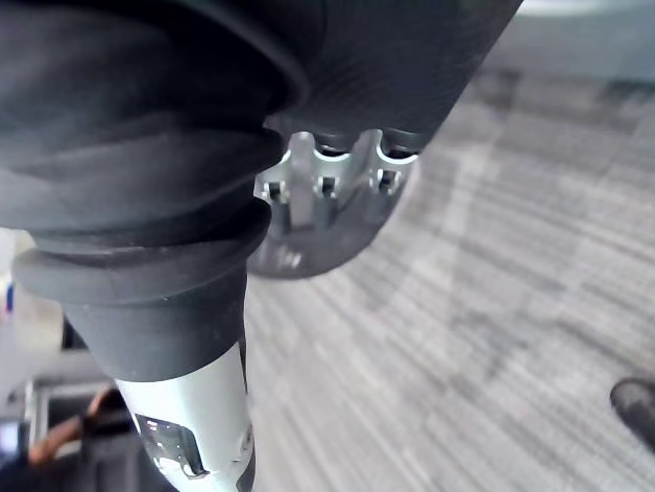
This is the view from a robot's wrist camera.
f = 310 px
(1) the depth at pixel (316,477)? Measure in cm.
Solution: 102.3
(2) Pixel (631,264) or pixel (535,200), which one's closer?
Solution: pixel (631,264)
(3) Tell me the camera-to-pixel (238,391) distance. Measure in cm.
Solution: 7.0
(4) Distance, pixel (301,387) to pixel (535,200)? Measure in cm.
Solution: 94.5
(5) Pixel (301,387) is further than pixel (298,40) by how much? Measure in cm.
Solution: 109.3
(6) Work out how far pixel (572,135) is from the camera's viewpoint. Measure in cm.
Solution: 54.9
